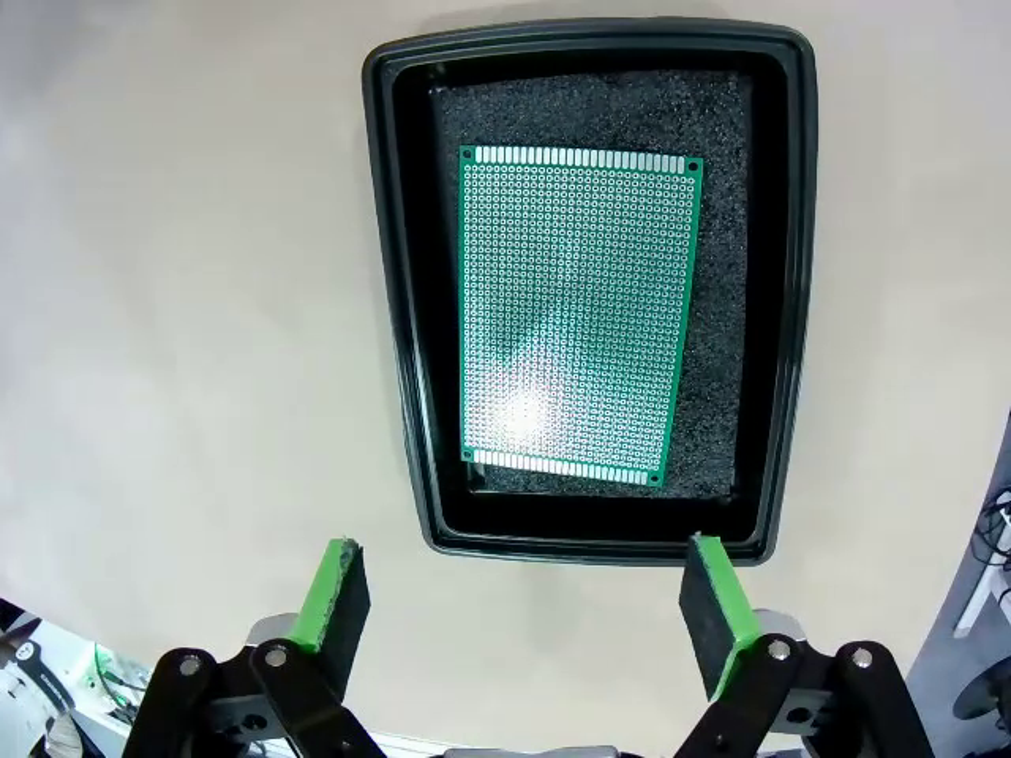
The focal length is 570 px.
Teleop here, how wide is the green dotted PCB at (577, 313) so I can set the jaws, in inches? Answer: 3.2 inches
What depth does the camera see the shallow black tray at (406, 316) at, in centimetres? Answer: 19.3 centimetres
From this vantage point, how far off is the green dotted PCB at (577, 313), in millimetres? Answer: 196 millimetres
